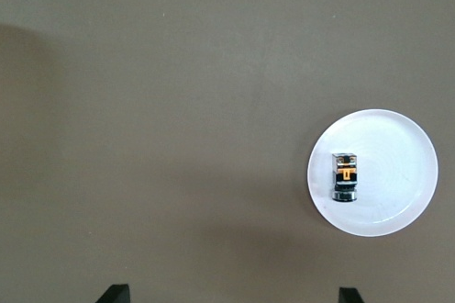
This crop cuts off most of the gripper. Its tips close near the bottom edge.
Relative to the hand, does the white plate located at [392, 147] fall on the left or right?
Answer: right
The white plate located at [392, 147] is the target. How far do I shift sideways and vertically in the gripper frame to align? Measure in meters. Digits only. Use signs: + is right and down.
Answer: 0.205, -0.047
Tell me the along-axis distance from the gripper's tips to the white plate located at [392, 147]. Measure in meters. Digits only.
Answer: 0.357
